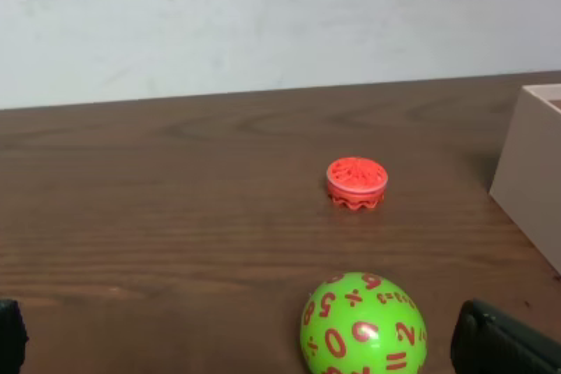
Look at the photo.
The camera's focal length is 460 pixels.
Does reaching the orange disc with the camera take a longer move than reaching the green ball? Yes
Moving straight from the camera at a steady speed, which of the green ball or the orange disc would be reached sooner? The green ball
If objects were handed over in order from the top of the image to the bottom, which of the orange disc or the green ball would be handed over last? The green ball
